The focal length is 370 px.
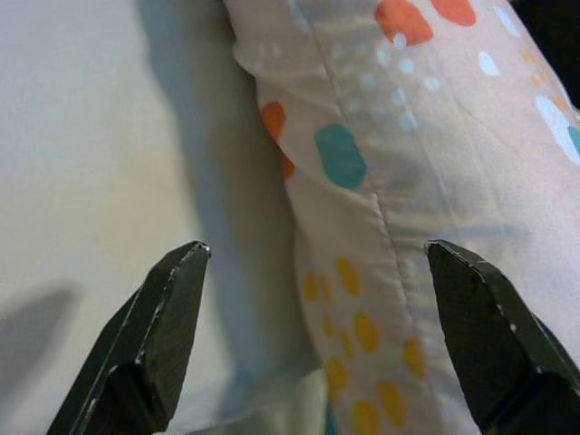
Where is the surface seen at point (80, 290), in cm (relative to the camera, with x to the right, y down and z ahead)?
(-10.0, 3.5, 17.5)

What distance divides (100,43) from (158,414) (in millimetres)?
244

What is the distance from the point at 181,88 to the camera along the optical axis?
248mm

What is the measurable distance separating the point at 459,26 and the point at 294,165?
9.9 centimetres

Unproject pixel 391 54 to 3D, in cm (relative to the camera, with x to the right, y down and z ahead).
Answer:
(4.1, -6.6, 15.3)

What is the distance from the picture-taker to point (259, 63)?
20.8 centimetres

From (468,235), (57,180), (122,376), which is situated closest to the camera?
(122,376)

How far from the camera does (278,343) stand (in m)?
0.233

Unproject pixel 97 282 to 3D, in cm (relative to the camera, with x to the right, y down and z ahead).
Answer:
(-9.4, 3.2, 18.1)

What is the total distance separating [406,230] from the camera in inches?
5.80

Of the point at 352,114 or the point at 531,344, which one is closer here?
the point at 531,344

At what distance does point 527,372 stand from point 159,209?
191mm

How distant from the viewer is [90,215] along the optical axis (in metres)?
0.193

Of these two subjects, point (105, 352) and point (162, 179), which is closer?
point (105, 352)

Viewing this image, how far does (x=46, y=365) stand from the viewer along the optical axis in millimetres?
158

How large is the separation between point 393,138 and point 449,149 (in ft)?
0.070

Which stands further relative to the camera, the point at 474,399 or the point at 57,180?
the point at 57,180

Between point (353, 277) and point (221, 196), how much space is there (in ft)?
0.344

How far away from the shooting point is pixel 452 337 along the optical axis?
96 millimetres

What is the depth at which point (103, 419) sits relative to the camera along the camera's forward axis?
6.3cm

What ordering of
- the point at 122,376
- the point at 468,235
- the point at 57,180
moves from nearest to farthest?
the point at 122,376, the point at 468,235, the point at 57,180

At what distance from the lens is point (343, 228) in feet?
0.568
